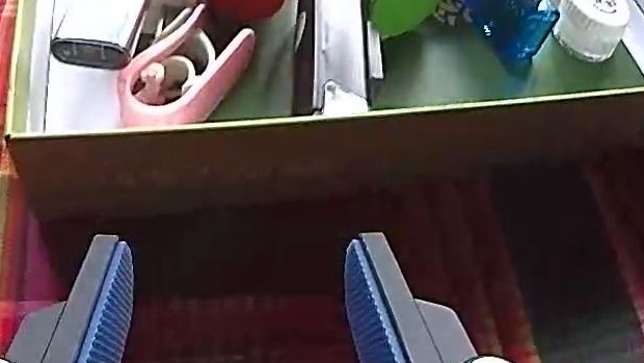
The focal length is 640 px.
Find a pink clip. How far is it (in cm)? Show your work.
Location: (180, 81)
Endpoints: (153, 43), (217, 107)
Apparent size = sqrt((217 - 153)^2 + (107 - 43)^2) = 91 px
Real size ≈ 2.6 cm
Depth = focal length * real size / apparent size = 640 * 2.6 / 91 = 18.3 cm
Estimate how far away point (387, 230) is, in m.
0.166
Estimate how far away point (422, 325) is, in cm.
8.9
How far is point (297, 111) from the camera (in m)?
0.170
